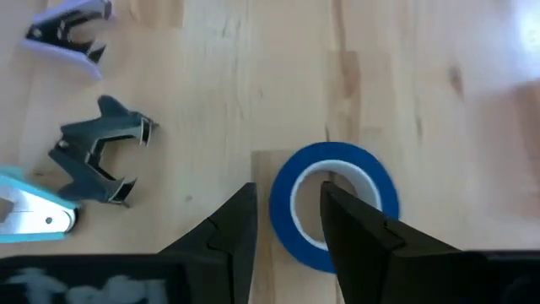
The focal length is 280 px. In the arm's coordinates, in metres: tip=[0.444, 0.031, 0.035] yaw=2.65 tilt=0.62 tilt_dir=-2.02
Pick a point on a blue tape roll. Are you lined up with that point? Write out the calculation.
Blue tape roll: pixel (287, 198)
Spot straight below the gripper: (291, 202)
Error right in the image ~ -0.002 m
Error up in the image ~ 0.002 m
Image right, in the arm's axes = (cos(yaw), sin(yaw)) = (cos(2.65), sin(2.65)) = (-0.882, 0.472)
Image up, in the arm's axes = (-sin(yaw), cos(yaw)) = (-0.472, -0.882)
Move = error right * image right + error up * image up = -0.002 * (-0.882, 0.472) + 0.002 * (-0.472, -0.882) = (0.001, -0.003) m
Target = tip + move = (0.444, 0.031) + (0.001, -0.003) = (0.445, 0.028) m
Length of the move = sqrt(0.001**2 + (-0.003)**2) = 0.003 m
Lined up (within 0.02 m)? 0.003 < 0.02, so yes
